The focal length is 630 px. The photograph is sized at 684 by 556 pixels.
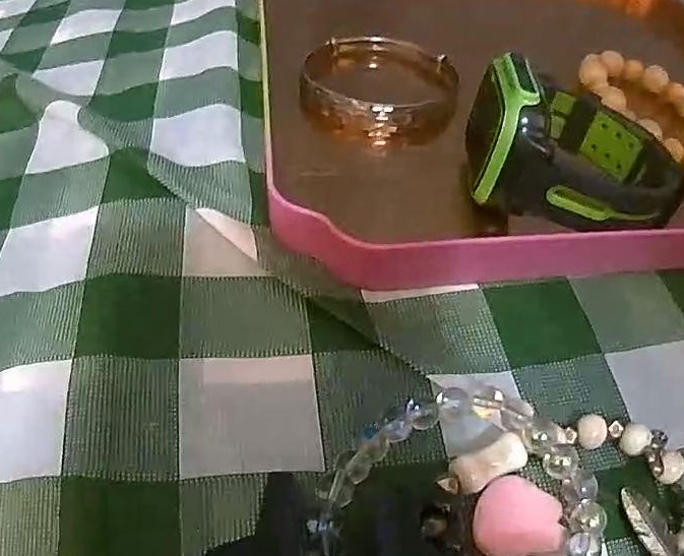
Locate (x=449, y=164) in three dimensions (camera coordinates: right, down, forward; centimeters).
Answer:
(3.7, -3.9, 21.0)

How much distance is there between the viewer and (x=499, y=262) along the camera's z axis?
0.165m

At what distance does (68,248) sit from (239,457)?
85 millimetres

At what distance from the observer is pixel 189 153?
19.7 cm

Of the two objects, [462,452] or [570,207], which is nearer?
[462,452]

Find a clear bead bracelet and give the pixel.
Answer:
(382, 445)

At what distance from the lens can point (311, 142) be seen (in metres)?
0.214

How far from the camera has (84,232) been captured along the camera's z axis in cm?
17.5

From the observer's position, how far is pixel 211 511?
4.83 inches

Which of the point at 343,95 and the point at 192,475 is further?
the point at 343,95

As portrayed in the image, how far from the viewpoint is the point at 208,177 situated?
18.9cm

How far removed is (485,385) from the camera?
0.148 metres

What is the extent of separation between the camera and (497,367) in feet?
0.499

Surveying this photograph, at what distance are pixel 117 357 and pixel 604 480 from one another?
0.121 metres

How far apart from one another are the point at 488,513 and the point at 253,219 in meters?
0.103

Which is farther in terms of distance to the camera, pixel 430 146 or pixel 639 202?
pixel 430 146

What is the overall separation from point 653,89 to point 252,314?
21.4 centimetres

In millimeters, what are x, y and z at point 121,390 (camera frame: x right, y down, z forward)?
(-52, 26, 140)
